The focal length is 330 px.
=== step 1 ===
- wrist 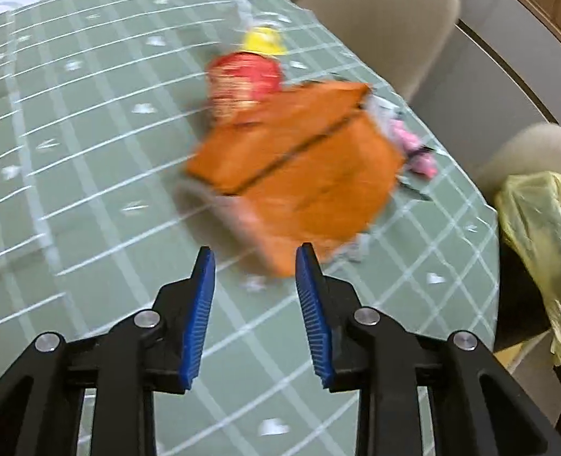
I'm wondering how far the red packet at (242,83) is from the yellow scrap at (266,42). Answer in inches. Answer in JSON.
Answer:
{"result_in": 4.8}
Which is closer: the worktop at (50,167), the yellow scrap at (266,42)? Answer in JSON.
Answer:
{"result": "worktop"}
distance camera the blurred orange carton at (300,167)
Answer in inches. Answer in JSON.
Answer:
{"result_in": 9.0}
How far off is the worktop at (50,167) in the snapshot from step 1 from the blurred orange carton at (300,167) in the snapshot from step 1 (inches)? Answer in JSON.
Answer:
{"result_in": 8.0}
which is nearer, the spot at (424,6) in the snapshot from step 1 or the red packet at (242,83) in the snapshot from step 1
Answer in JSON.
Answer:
{"result": "red packet at (242,83) in the snapshot from step 1"}
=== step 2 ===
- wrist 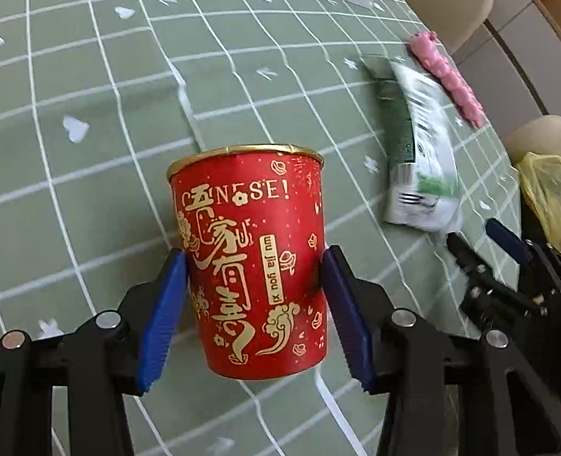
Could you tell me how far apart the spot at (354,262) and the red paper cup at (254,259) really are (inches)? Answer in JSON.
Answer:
{"result_in": 4.8}
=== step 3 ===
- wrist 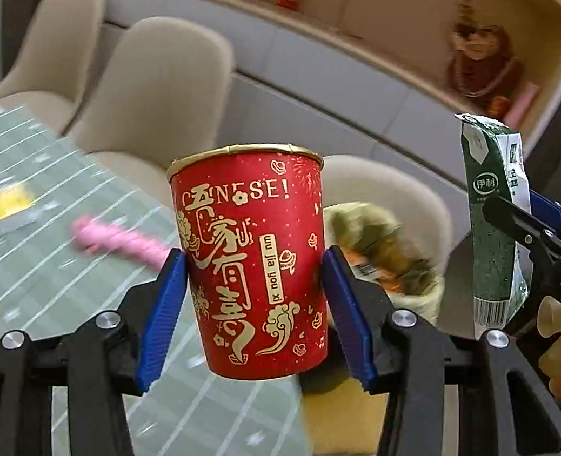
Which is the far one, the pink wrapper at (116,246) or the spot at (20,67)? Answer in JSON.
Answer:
{"result": "spot at (20,67)"}
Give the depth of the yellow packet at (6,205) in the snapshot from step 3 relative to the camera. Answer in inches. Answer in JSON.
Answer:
{"result_in": 12.4}
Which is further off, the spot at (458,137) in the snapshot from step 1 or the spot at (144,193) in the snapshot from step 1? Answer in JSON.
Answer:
{"result": "spot at (458,137) in the snapshot from step 1"}
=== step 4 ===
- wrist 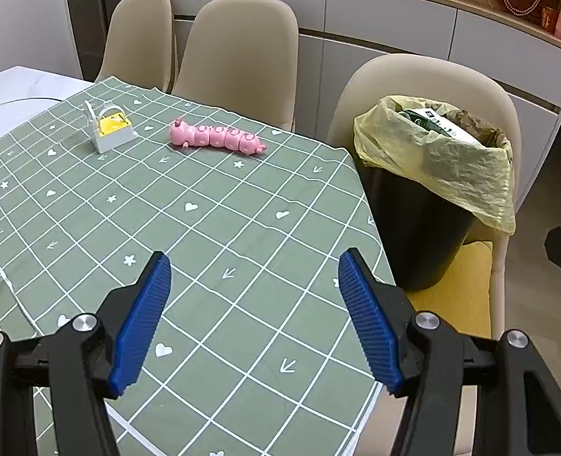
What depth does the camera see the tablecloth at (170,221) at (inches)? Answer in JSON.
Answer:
{"result_in": 14.3}
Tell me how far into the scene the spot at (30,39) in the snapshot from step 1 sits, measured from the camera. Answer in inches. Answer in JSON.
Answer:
{"result_in": 10.4}
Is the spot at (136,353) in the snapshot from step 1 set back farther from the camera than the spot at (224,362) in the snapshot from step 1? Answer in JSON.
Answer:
{"result": false}
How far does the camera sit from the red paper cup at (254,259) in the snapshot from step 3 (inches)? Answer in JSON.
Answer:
{"result_in": 4.3}
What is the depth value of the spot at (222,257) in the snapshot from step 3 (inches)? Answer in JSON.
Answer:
{"result_in": 4.3}
